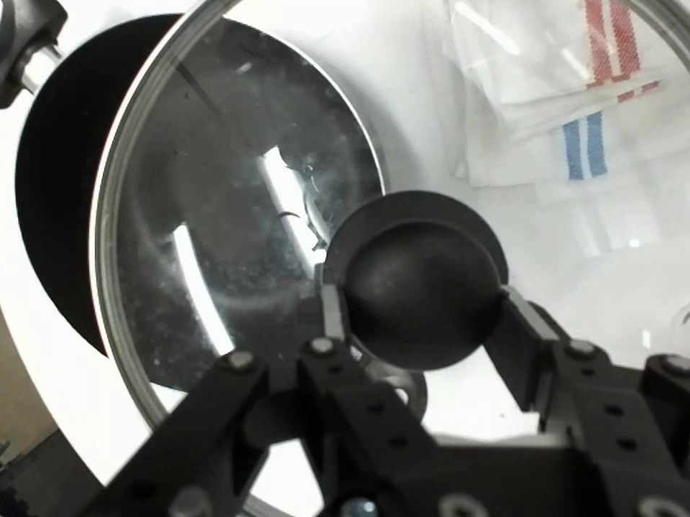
| camera range to the spot at (587, 52) | 0.327 meters. |
| lid pixel | (420, 240) |
